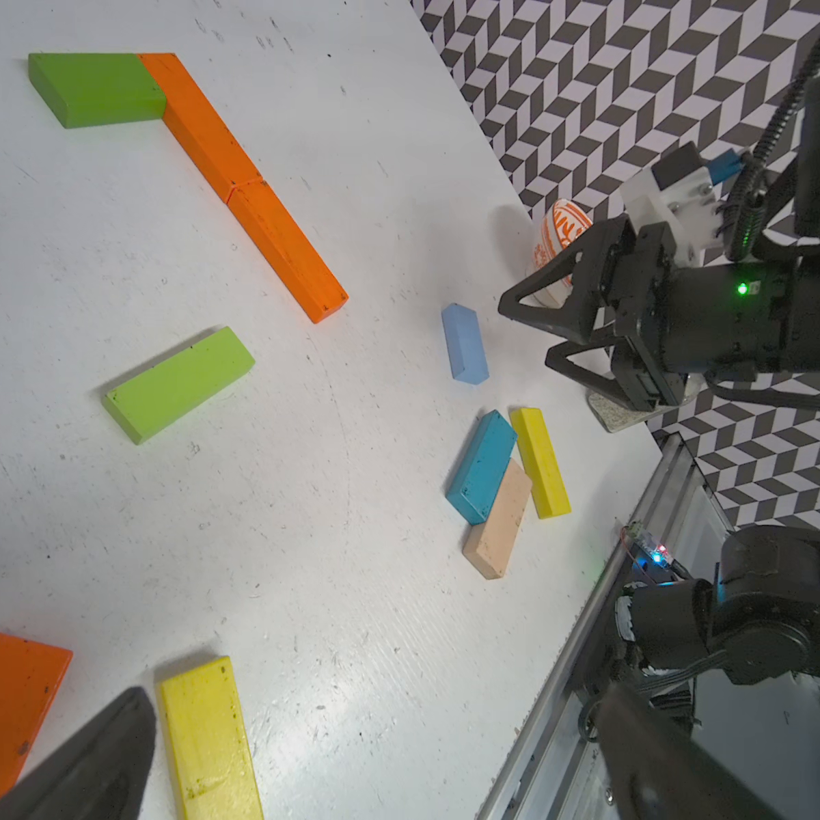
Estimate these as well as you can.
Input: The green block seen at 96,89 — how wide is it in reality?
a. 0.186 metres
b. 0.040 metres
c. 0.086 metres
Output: b. 0.040 metres
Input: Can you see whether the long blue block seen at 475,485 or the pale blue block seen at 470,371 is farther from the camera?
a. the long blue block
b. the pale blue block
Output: b. the pale blue block
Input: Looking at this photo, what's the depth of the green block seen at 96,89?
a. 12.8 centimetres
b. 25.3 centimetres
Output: b. 25.3 centimetres
